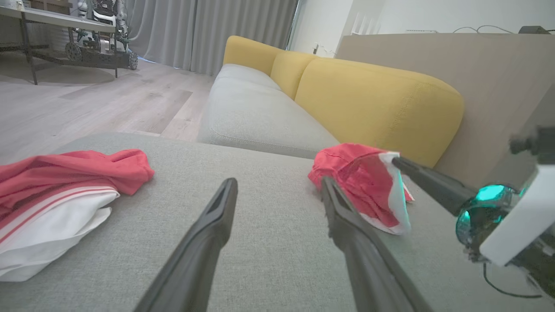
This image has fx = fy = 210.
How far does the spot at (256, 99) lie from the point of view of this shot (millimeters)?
around 1033 mm

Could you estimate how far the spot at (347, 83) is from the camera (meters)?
around 1.001 m

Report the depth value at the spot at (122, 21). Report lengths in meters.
around 2.207 m

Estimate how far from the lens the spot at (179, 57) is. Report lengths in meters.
around 3.202 m

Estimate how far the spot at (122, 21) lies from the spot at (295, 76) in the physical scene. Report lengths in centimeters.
around 202.3 cm

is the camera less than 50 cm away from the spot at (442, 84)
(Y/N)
N

